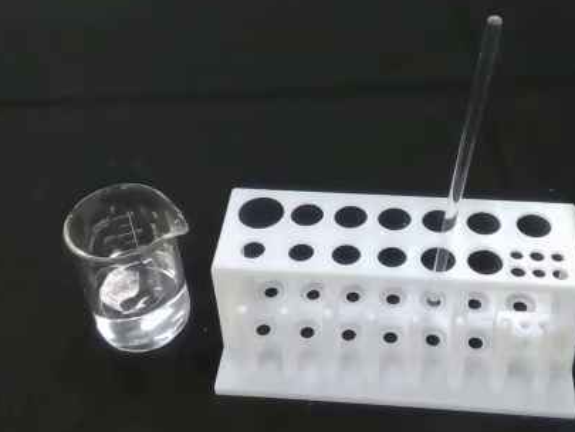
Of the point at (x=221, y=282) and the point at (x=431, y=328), the point at (x=431, y=328) is lower.
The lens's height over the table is 50.4 cm.
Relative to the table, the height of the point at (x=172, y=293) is 3.6 cm.
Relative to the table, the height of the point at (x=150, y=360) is 0.0 cm.
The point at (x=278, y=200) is 9.0 cm above the table.
